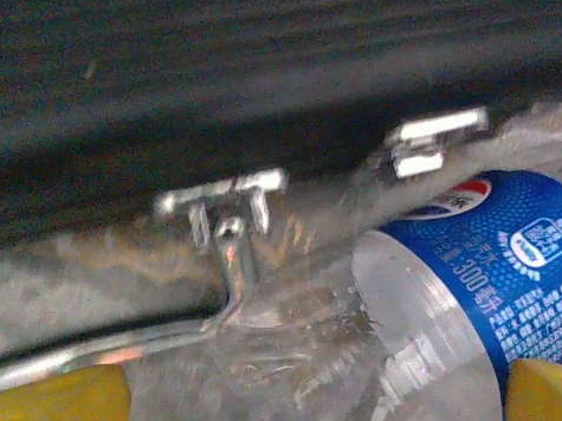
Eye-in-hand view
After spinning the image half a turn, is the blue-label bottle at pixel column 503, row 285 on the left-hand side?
Yes.
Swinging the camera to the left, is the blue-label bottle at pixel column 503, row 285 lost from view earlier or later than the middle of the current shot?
Earlier.
